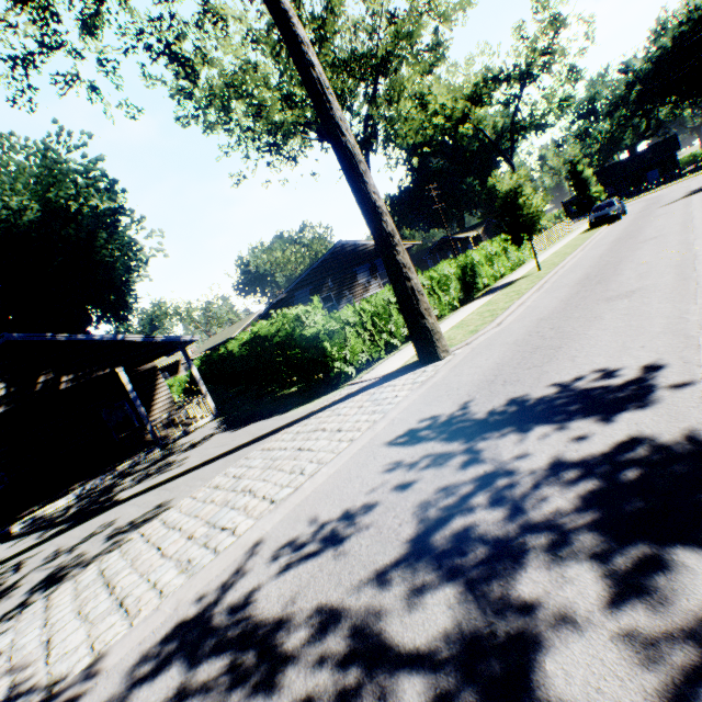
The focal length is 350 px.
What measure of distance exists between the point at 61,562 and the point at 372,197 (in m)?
10.4

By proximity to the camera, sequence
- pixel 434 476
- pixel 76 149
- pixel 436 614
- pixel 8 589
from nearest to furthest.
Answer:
pixel 436 614, pixel 434 476, pixel 8 589, pixel 76 149

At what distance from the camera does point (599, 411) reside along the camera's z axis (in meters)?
4.27

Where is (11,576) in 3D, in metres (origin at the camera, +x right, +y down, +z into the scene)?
(-7.09, 4.71, 7.33)

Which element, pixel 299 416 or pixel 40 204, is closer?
pixel 299 416

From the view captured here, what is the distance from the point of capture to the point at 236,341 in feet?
58.2

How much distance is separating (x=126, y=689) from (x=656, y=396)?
6236 mm

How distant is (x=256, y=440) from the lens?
9.52 m

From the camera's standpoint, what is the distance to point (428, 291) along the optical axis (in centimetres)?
1571

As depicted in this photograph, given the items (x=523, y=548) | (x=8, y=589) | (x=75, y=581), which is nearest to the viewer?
(x=523, y=548)

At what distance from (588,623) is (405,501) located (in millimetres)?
2133

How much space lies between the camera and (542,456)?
154 inches

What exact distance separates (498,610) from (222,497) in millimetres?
5340

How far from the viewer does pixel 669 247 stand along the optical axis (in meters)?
11.0

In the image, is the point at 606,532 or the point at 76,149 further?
the point at 76,149

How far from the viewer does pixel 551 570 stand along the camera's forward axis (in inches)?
104

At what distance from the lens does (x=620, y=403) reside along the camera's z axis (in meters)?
4.27

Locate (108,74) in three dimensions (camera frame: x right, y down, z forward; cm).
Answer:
(-947, -1079, 1368)

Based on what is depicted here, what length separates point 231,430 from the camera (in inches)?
472

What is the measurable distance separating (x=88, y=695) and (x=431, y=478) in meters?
4.01

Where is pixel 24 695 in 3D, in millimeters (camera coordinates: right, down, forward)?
(-3403, 3597, 3660)

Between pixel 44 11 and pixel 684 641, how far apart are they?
2090 centimetres

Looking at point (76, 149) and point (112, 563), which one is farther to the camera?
point (76, 149)
